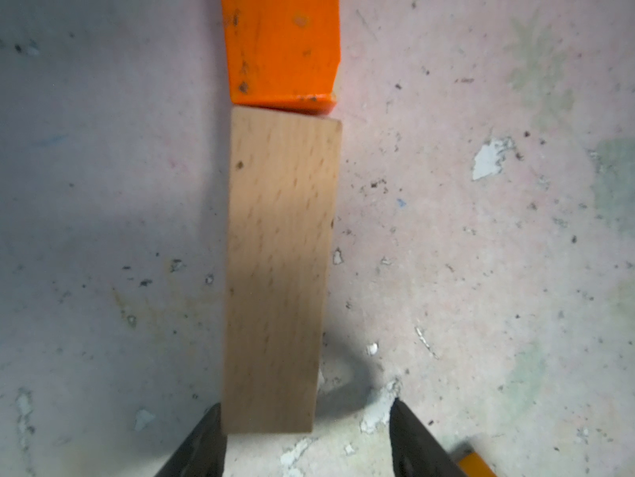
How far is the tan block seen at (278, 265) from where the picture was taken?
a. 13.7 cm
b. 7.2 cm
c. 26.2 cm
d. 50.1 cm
b. 7.2 cm
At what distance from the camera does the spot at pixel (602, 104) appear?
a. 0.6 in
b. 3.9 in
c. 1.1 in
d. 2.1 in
b. 3.9 in
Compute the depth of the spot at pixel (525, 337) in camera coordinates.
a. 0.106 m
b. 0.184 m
a. 0.106 m
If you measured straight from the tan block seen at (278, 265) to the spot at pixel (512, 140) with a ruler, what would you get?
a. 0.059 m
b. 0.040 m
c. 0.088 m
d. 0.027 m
c. 0.088 m
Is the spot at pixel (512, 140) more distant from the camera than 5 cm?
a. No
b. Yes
b. Yes
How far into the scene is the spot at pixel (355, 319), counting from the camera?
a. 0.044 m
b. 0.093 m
b. 0.093 m
